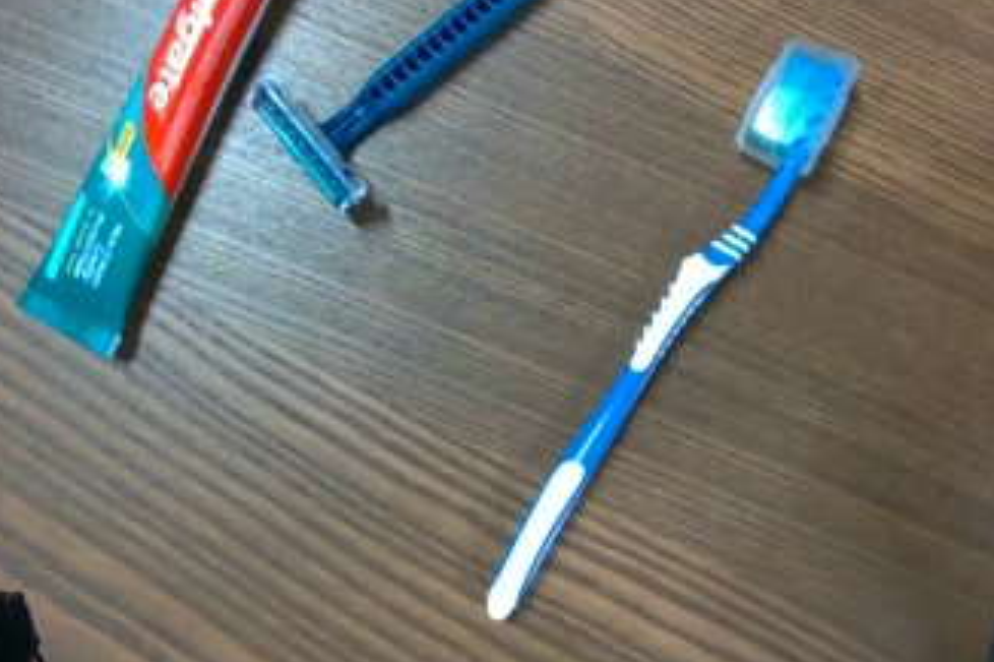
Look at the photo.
Q: Printed on a clear overhead transparency and flipped over, which side of the toothpaste at <92, 276> would the toothbrush at <803, 93> show up on, left or right? Format: JSON
A: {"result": "left"}
Q: If a laser dot intended for the toothbrush at <803, 93> fell on the toothpaste at <92, 276>, would the dot be off to the left or right of where it should be? Format: JSON
A: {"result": "left"}
Q: If this picture were rotated 90 degrees counterclockwise, which of the toothpaste at <92, 276> or the toothbrush at <803, 93> would be further left? Format: JSON
A: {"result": "the toothbrush"}
